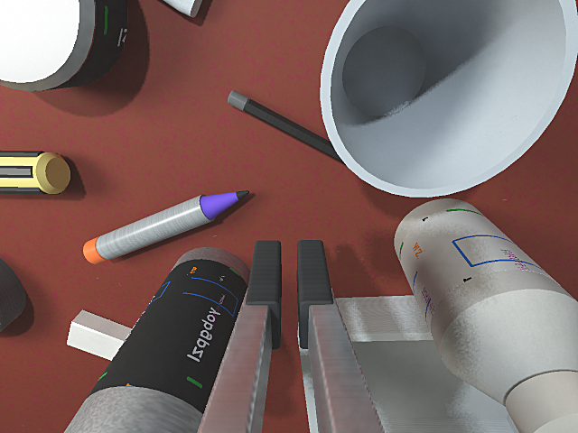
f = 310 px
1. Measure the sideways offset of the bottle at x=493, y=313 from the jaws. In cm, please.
right: 7.7
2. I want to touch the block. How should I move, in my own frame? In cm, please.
left: 15.4, then down: 12.7, then forward: 6.8
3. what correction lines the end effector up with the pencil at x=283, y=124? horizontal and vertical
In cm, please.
left: 0.3, then up: 3.9
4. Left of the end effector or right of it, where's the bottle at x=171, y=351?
left
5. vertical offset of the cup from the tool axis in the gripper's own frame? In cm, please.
up: 6.0
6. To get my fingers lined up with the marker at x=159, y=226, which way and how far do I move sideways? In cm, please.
left: 8.1
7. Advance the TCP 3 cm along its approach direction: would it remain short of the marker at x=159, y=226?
Yes
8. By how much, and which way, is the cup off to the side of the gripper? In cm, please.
right: 7.1
